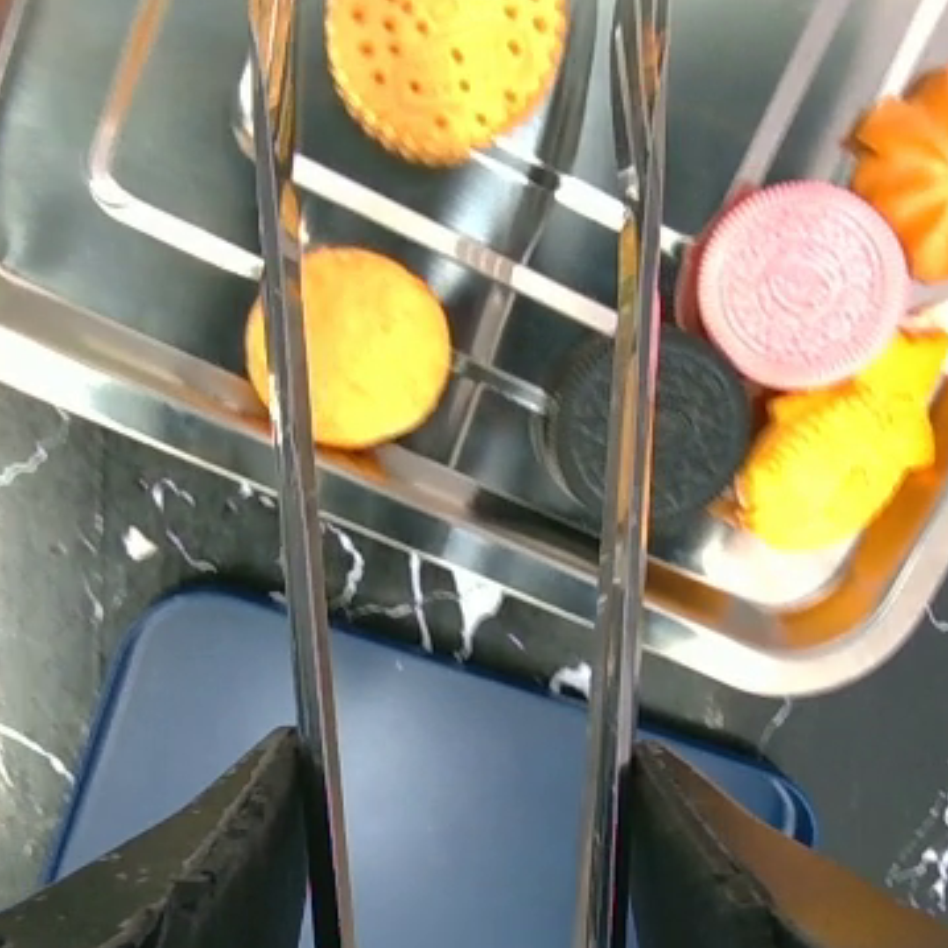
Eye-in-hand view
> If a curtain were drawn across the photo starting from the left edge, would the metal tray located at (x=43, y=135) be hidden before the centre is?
yes
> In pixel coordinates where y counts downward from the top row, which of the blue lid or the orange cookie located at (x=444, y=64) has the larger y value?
the blue lid
